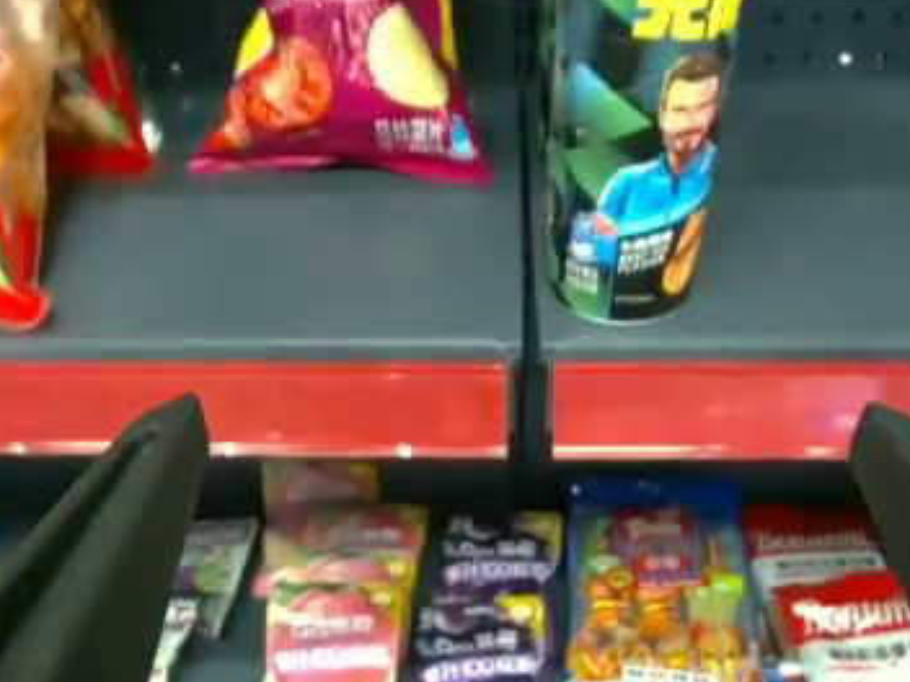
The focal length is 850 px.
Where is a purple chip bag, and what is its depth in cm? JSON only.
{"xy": [482, 623], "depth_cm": 73.0}
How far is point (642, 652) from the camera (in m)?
0.69
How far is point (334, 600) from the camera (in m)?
0.72
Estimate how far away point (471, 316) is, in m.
0.37
